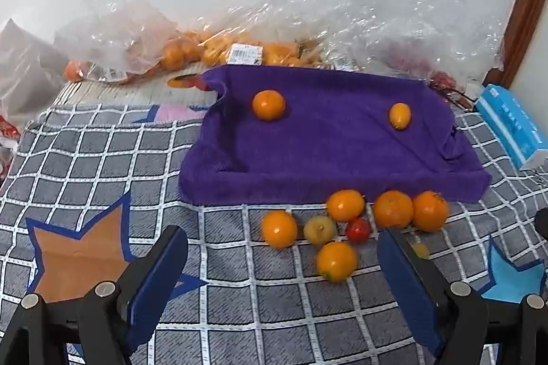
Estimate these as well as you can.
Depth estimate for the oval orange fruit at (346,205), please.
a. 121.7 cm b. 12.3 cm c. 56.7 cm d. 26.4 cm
d.
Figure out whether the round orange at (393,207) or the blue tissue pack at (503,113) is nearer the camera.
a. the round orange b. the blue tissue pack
a.
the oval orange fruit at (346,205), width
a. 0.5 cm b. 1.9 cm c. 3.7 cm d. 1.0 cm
c.
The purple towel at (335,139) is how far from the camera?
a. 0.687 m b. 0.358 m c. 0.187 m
b.
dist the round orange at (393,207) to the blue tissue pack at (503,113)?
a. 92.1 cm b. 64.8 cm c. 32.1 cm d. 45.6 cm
c.
